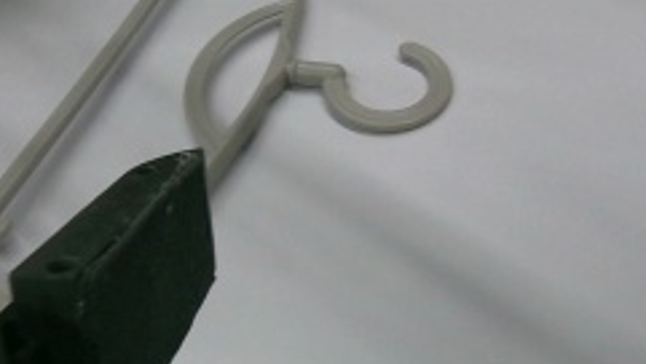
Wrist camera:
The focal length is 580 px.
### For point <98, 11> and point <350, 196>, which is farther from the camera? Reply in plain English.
That's point <98, 11>.

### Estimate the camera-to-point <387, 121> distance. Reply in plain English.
Maybe 273 mm.

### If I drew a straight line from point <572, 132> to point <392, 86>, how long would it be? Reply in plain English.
roughly 91 mm

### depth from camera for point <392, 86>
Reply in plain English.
About 292 mm.

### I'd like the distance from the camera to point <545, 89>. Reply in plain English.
That's 275 mm.

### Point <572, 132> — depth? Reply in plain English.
Roughly 255 mm from the viewpoint.

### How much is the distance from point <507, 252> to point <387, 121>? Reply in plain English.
Somewhere around 86 mm.

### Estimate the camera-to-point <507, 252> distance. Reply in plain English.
Somewhere near 222 mm.

